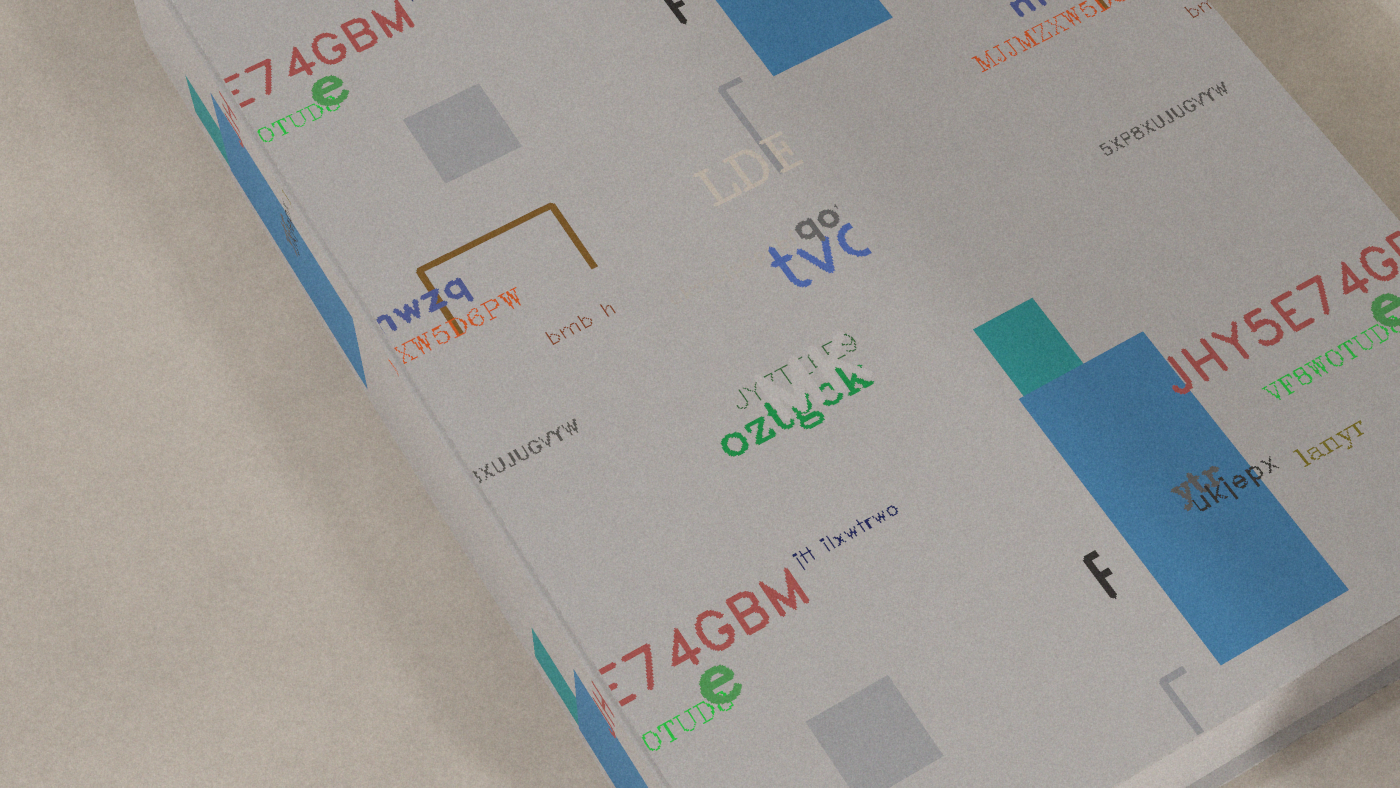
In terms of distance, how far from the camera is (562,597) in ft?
1.037

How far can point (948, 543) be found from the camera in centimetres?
32.0

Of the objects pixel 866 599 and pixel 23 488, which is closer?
pixel 866 599

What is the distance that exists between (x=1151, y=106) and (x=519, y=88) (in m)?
0.084

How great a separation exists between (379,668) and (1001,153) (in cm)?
10.5

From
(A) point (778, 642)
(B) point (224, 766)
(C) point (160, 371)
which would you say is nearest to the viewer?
(A) point (778, 642)

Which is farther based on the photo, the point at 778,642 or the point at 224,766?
the point at 224,766

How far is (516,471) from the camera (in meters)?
0.324

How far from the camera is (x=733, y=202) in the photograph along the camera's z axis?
0.344m

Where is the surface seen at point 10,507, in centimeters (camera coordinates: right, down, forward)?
(-9.2, 1.5, 35.5)

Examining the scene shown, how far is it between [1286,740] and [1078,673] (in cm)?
4.2

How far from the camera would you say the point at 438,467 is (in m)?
0.339

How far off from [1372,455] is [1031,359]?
0.043m

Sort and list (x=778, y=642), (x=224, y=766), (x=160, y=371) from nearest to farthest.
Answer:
(x=778, y=642) → (x=224, y=766) → (x=160, y=371)

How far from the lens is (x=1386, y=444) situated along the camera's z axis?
327 millimetres

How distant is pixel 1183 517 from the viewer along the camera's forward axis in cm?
32.2

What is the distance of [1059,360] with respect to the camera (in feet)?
1.090

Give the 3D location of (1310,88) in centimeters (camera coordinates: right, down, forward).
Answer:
(8.9, -4.5, 38.9)

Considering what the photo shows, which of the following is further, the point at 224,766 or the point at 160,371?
the point at 160,371

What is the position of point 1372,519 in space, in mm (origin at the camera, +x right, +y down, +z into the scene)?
(81, 15, 322)

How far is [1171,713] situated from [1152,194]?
72 mm

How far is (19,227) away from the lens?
37.6 centimetres

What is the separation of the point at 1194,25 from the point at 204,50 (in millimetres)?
133
